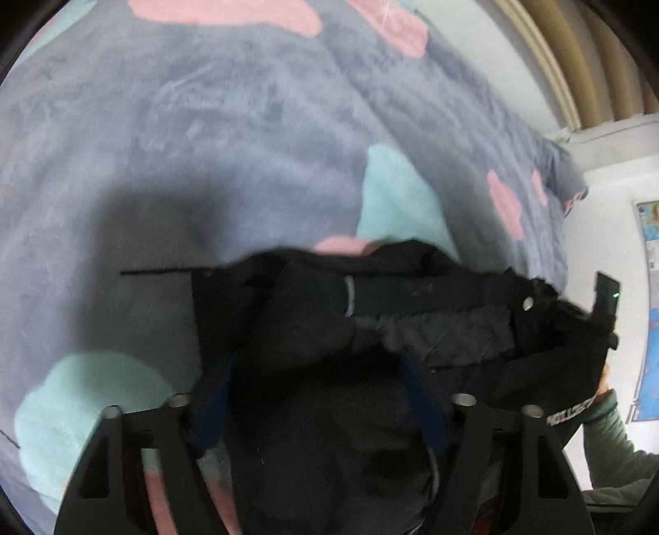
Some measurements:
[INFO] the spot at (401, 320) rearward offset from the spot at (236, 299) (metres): 0.024
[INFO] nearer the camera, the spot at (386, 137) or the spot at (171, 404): spot at (171, 404)
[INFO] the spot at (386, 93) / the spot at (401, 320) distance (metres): 0.260
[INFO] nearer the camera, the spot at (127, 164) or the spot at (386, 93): spot at (127, 164)
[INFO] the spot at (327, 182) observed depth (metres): 0.178
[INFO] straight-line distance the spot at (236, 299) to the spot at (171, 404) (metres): 0.072
